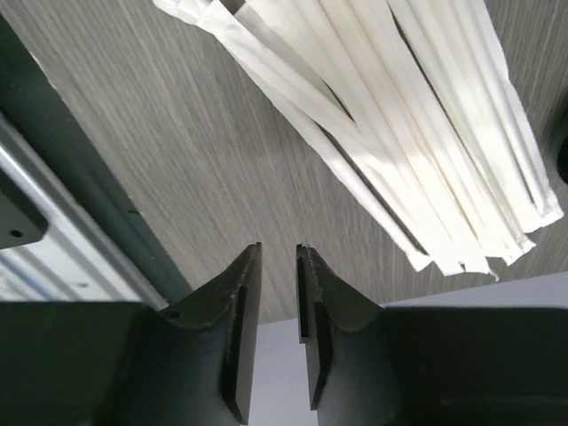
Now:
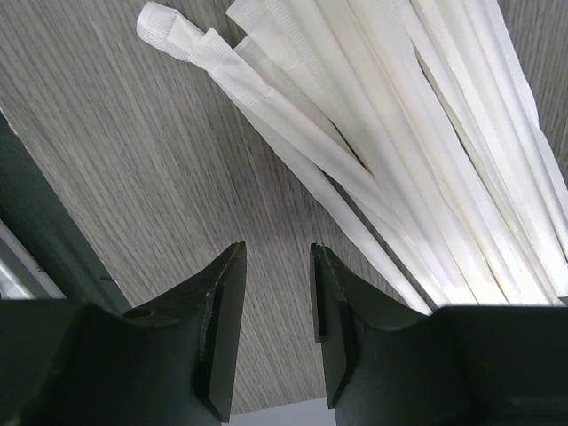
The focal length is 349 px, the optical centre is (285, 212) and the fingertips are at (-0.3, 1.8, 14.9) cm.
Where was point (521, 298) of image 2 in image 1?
[487, 233]
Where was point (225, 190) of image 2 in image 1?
[231, 135]
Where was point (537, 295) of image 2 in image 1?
[502, 231]
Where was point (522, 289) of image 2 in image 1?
[487, 225]
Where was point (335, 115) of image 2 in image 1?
[323, 72]
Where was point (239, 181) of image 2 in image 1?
[242, 128]
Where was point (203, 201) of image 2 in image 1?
[212, 145]
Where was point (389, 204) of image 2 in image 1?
[371, 150]
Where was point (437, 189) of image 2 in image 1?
[411, 135]
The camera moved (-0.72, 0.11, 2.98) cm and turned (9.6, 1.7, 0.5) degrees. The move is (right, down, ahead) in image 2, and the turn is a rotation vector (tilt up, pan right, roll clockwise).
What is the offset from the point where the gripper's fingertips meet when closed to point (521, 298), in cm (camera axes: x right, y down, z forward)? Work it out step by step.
Match in image 1: (487, 233)
Lens distortion: small
With the camera's turn undone = (487, 233) rotated by (-9.6, -1.7, -0.5) degrees = (478, 290)
Shift in x = 478 - 521 = -43 px
Pixels from centre = 478 - 285 = 193 px
Depth = (focal length · move right - pixels from centre · move ahead) / shift = (349 · (-0.72) - 193 · 2.98) / (-43) = (-251.28 - 575.14) / (-43) = -826.42 / (-43) = 19.2 cm
Right of the camera ≈ 13.2 cm
Down from the camera ≈ 4.8 cm
Offset = (right, down, depth) - fingertips = (13.2, 4.8, 19.2) - (-0.3, 1.8, 14.9) = (13.5, 3.0, 4.3) cm
Is that point where the fingertips would close? no
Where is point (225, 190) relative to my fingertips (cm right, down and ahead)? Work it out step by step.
Match in image 1: (231, 135)
Lens distortion: small
With the camera's turn undone = (231, 135) rotated by (-9.6, -1.7, -0.5) degrees = (221, 195)
Shift in y = 195 - 190 = 5 px, too small to triangulate
Estimated depth ≈ 15.5 cm
Right of the camera = (x - centre x) · depth / focal length = (225 - 285) · 15.5 / 349 = -2.7 cm
Down from the camera = (y - centre y) · depth / focal length = (190 - 212) · 15.5 / 349 = -1.0 cm
Offset = (right, down, depth) - fingertips = (-2.7, -1.0, 15.5) - (-0.3, 1.8, 14.9) = (-2.4, -2.8, 0.6) cm
Is that point where the fingertips would close? no
